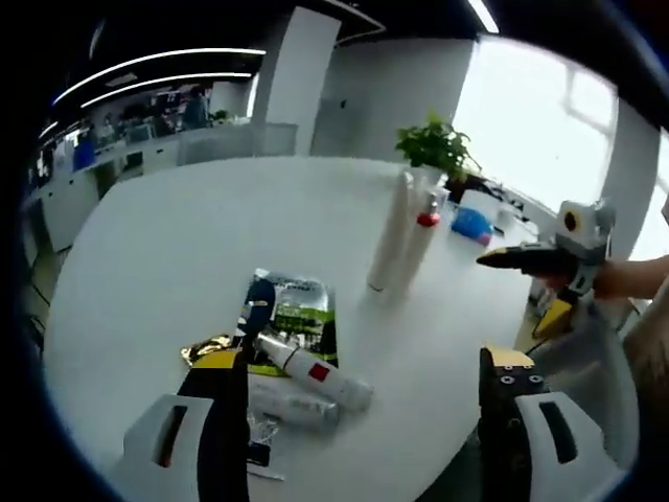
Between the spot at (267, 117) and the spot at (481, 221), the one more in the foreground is the spot at (481, 221).
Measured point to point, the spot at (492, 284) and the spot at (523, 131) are 210.4 centimetres apart.
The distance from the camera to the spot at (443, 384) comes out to 21.4 centimetres.
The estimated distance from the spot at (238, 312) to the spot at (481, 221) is 64.4 centimetres.
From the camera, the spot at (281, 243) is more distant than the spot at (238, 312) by 14.0 centimetres.
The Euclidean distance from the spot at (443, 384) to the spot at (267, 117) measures 276.3 centimetres.
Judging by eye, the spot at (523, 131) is 143.4 centimetres from the camera.
